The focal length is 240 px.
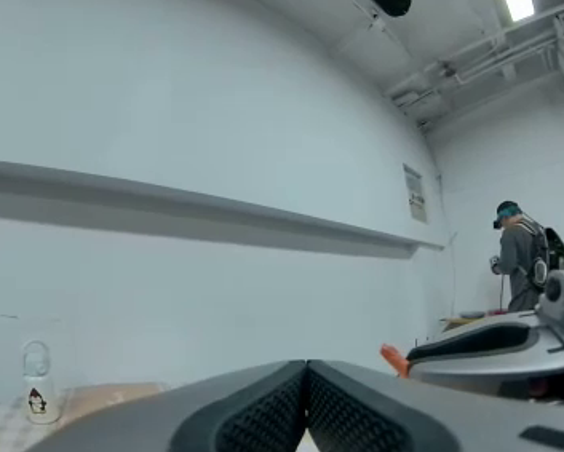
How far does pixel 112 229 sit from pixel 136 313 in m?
0.320

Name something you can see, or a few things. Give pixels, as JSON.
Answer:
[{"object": "shrimp", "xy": [392, 356]}, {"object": "small white bottle", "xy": [34, 385]}]

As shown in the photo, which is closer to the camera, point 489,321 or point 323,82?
point 489,321

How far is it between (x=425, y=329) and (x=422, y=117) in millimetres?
2237

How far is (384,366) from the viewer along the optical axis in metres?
1.428

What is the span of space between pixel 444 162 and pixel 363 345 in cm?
213.5

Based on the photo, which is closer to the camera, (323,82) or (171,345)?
(171,345)

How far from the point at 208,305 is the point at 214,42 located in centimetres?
126.2

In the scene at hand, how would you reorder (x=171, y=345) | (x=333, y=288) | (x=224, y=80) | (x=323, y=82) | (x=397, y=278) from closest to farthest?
(x=171, y=345) < (x=224, y=80) < (x=333, y=288) < (x=323, y=82) < (x=397, y=278)

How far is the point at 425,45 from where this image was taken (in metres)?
1.636

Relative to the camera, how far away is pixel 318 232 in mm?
1340

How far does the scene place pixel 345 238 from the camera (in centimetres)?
145.6

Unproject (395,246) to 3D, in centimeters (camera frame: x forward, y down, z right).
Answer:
(176.5, 15.8, 88.7)

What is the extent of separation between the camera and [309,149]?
1255 millimetres

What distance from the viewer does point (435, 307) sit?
1957 mm

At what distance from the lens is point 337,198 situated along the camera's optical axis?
1302 millimetres

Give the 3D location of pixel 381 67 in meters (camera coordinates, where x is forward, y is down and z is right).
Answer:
(1.853, -1.430, 0.860)

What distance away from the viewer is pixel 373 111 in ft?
5.914
